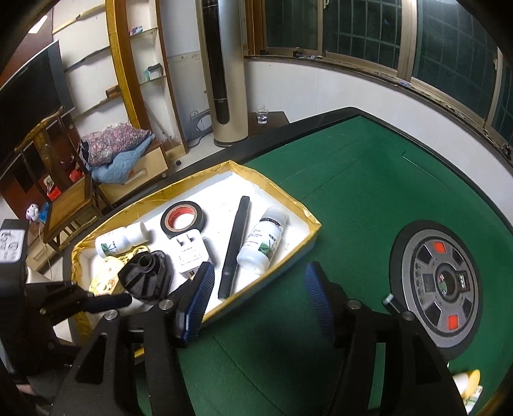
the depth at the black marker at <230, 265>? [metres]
Roughly 0.205 metres.
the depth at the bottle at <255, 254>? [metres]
Roughly 0.191 metres.
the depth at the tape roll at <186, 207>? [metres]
Roughly 0.261 metres.
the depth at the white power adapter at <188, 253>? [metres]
Roughly 0.202 metres.
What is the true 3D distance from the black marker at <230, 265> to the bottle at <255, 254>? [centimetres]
~3.3 centimetres
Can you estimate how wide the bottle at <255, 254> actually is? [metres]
roughly 0.032 metres
